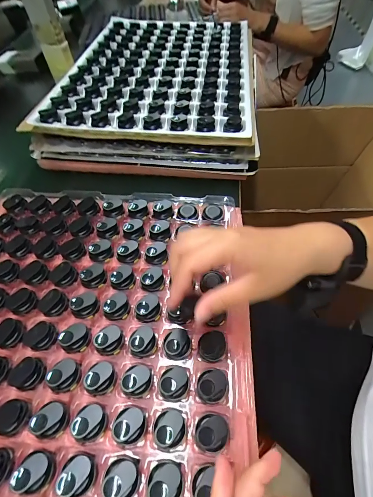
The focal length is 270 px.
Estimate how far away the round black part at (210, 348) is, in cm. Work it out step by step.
Edge pixels: (212, 330), (212, 362)
True size ≈ 3.3 cm
Apparent size = 362 − 330 = 32 px
Depth = focal length × true size ÷ apparent size = 270 × 3.3 ÷ 32 = 27.8 cm
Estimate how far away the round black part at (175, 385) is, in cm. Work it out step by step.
Edge pixels: (174, 365), (174, 400)
True size ≈ 3.3 cm
Apparent size = 400 − 365 = 35 px
Depth = focal length × true size ÷ apparent size = 270 × 3.3 ÷ 35 = 25.5 cm
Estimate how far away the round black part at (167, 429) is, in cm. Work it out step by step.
Edge pixels: (169, 409), (169, 448)
True size ≈ 3.4 cm
Apparent size = 448 − 409 = 39 px
Depth = focal length × true size ÷ apparent size = 270 × 3.4 ÷ 39 = 23.5 cm
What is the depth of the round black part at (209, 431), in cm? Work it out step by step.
Edge pixels: (212, 414), (212, 452)
True size ≈ 3.4 cm
Apparent size = 452 − 414 = 38 px
Depth = focal length × true size ÷ apparent size = 270 × 3.4 ÷ 38 = 24.2 cm
